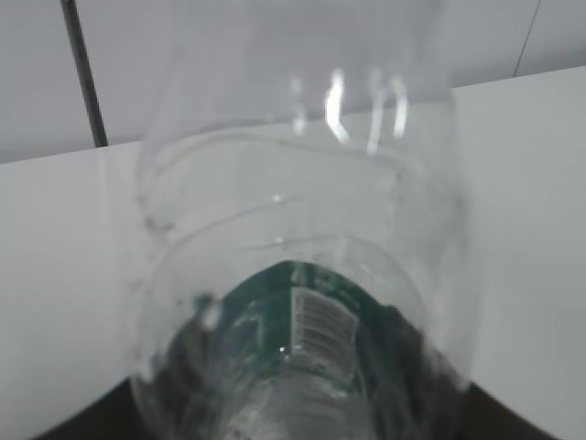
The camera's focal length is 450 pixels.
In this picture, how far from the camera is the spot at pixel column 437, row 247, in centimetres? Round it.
about 24 cm
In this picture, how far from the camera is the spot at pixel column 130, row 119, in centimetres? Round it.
about 30 cm
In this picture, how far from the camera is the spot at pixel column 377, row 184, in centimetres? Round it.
about 29 cm
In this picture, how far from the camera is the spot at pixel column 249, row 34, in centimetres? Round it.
about 30 cm
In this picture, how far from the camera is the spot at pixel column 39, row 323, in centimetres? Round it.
about 19 cm
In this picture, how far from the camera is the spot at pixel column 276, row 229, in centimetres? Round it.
about 24 cm
